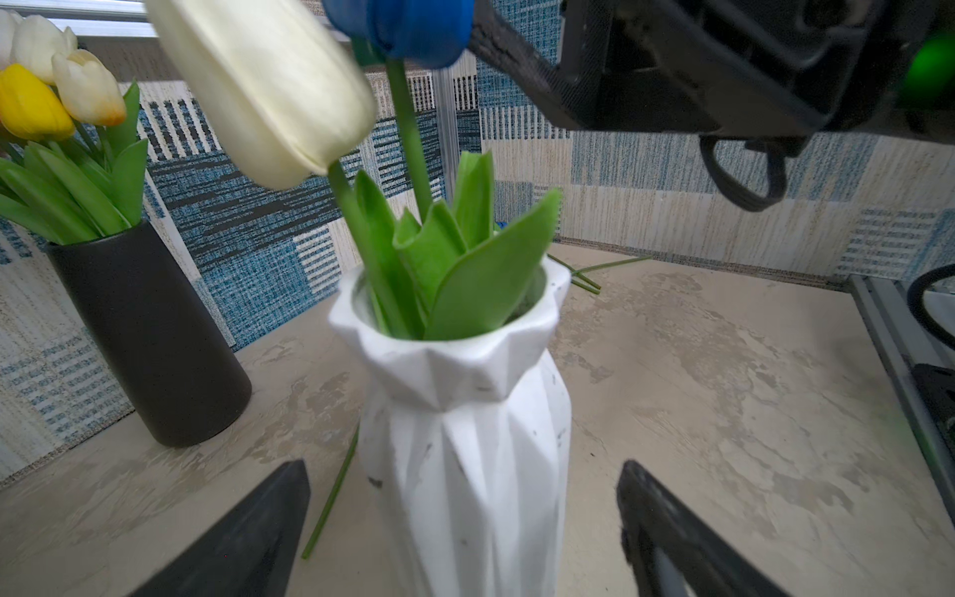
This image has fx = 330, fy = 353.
[request] Actual length of the black vase seen at <177, 369>, please.
[reply] Probably 20.9 cm.
[request] Tell me how far into the scene the black vase seen at <177, 369> sits, measured from the camera.
[reply] Its depth is about 33.0 cm.
[request] Which is the more faraway one, the white tulip seen at <280, 88> or the white faceted vase seen at <465, 415>?
[reply] The white faceted vase is further.
